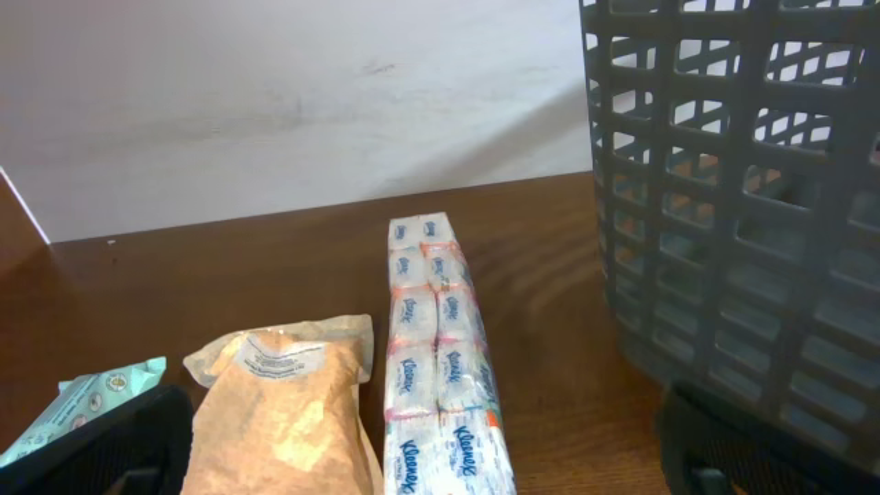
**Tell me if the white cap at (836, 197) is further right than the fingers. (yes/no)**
can't see any white cap

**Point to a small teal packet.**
(83, 399)

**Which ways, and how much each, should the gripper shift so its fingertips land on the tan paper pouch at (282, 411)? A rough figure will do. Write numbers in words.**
left: one hundred five millimetres; down: one hundred fifty-four millimetres; forward: one hundred forty-six millimetres

